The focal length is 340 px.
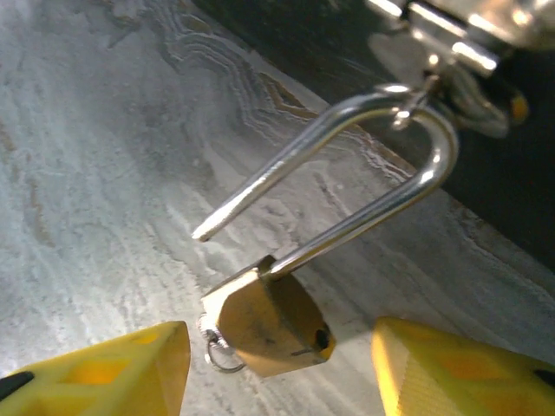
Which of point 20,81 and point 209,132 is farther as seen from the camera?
point 20,81

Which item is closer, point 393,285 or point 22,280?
point 393,285

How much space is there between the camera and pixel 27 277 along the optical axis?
141 mm

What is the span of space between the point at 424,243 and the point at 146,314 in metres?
0.10

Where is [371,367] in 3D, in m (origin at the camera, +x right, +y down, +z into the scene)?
(0.026, 0.045, 0.095)

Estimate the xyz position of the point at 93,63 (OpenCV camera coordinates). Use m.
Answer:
(-0.082, -0.064, 0.149)

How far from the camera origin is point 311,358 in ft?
0.27

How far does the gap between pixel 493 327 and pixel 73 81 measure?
0.603ft

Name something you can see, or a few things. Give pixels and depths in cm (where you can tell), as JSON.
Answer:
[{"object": "brass padlock", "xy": [270, 325], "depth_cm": 8.4}, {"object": "silvery key", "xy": [208, 332]}]

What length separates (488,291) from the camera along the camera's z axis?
0.09m

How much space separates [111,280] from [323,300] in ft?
0.27

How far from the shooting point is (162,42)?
0.451 ft

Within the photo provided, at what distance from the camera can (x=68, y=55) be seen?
155mm

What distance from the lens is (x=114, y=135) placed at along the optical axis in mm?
138

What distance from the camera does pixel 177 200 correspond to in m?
0.12

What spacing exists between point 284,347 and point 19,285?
12.6cm

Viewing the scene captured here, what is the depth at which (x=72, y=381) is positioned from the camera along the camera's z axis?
0.07 m

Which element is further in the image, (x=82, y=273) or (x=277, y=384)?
(x=82, y=273)
